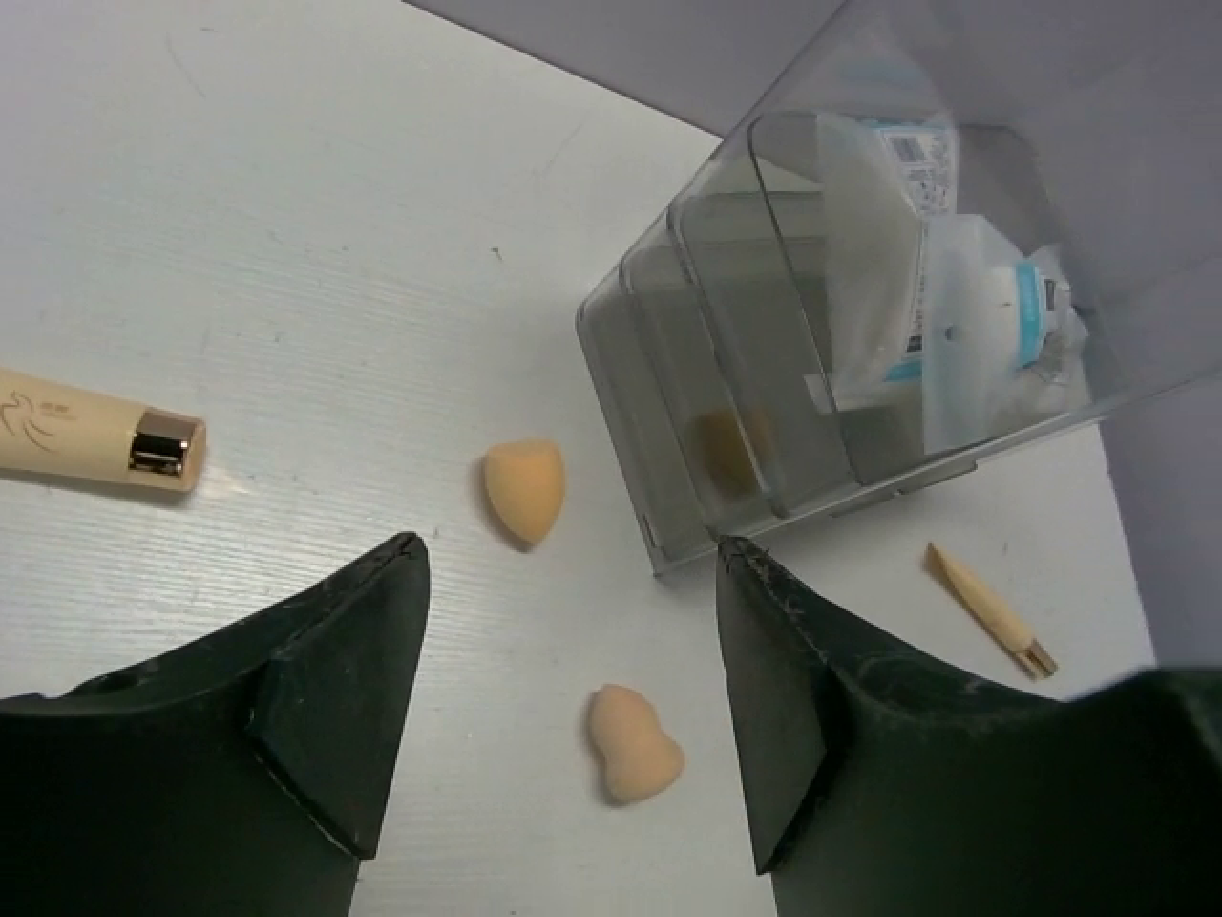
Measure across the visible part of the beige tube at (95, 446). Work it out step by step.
True span: about 3.5 cm
Endpoints: (89, 480), (106, 395)
Span in pixels = sqrt((106 - 89)^2 + (480 - 395)^2) = 87 px
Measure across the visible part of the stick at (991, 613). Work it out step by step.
True span: about 12.9 cm
Endpoints: (926, 548), (1053, 675)
Span in pixels = sqrt((1053 - 926)^2 + (675 - 548)^2) = 180 px
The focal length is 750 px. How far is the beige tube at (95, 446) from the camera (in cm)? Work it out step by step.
Distance = focal length * true span / span in pixels = 750 * 3.5 / 87 = 30.2 cm
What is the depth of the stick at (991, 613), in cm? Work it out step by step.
Distance = focal length * true span / span in pixels = 750 * 12.9 / 180 = 53.8 cm
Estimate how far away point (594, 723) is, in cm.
37.2
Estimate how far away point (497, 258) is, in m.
0.449
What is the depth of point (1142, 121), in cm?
53.5
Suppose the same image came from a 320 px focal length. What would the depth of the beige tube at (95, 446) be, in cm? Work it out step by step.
Distance = focal length * true span / span in pixels = 320 * 3.5 / 87 = 12.9 cm
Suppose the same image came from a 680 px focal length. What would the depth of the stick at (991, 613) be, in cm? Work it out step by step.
Distance = focal length * true span / span in pixels = 680 * 12.9 / 180 = 48.7 cm
